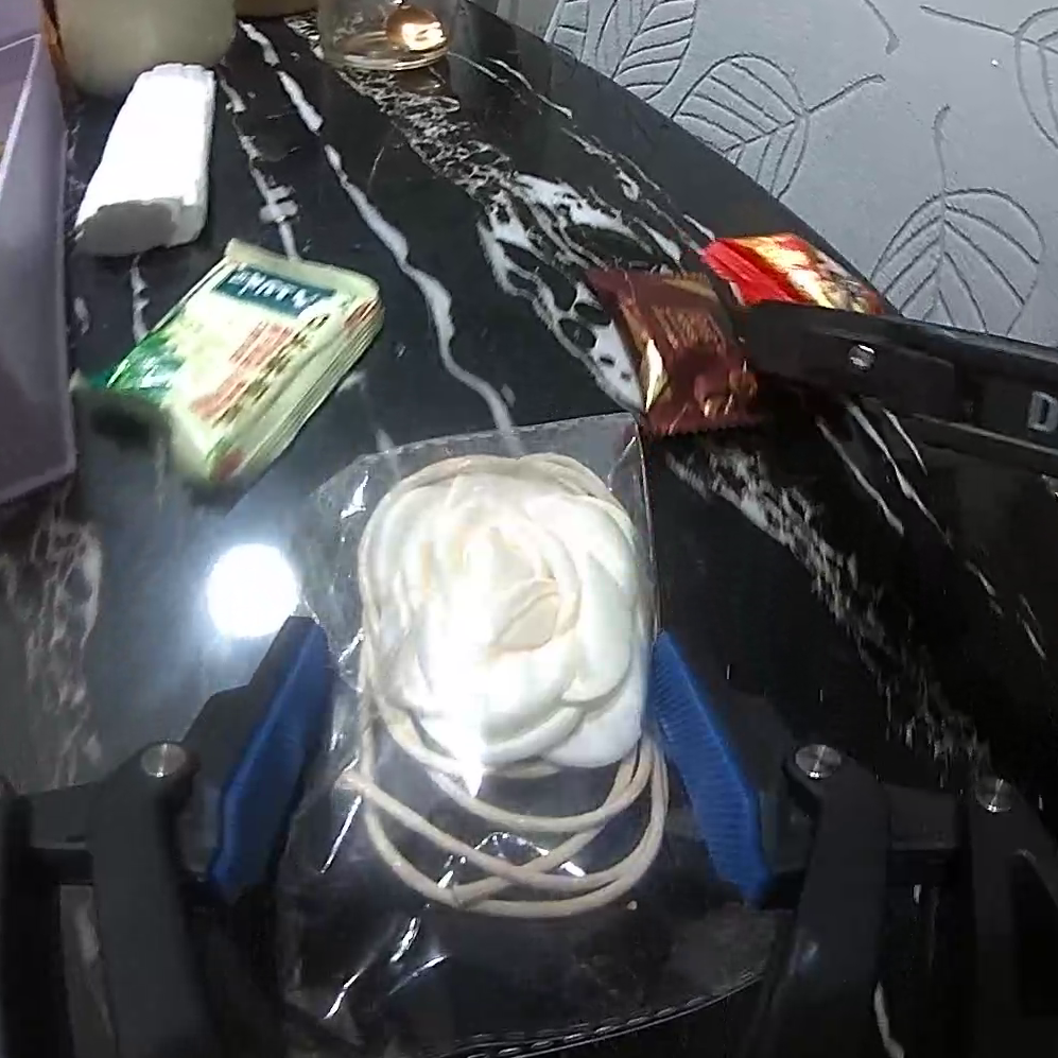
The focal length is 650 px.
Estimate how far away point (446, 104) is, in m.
0.26
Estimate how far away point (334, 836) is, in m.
0.10
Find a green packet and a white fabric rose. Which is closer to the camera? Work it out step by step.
Green packet: pixel (264, 336), depth ≈ 15.7 cm
White fabric rose: pixel (500, 576), depth ≈ 11.1 cm
Compare the depths: 11.1 < 15.7
Closer to the camera: white fabric rose
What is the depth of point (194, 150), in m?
0.20
